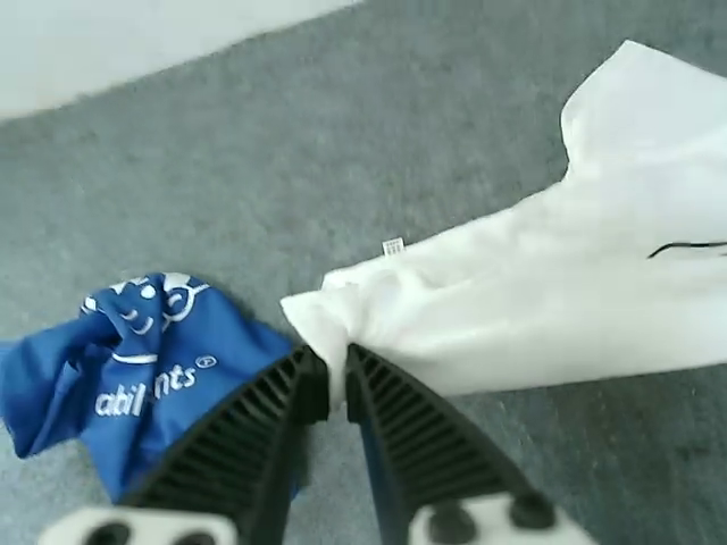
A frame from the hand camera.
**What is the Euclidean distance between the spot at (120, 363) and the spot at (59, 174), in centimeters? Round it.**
Roughly 25 cm in a straight line.

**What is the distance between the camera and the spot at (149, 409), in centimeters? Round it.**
Estimated at 33 cm.

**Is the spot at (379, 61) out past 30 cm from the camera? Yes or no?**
yes

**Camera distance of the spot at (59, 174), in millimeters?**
Close to 479 mm.

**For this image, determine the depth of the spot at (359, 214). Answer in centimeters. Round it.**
Approximately 38 cm.

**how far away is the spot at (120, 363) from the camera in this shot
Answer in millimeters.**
Around 330 mm.

